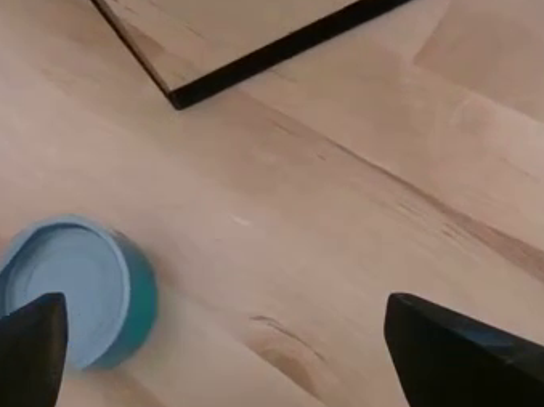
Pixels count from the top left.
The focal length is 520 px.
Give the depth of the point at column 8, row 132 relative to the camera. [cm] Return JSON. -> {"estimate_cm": 25.9}
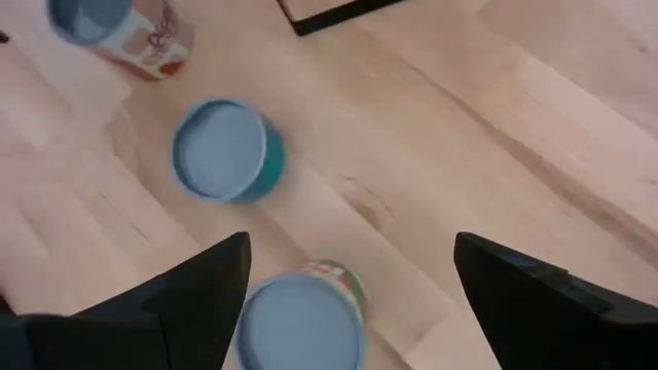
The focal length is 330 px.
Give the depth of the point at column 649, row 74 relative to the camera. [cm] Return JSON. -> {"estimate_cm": 18.2}
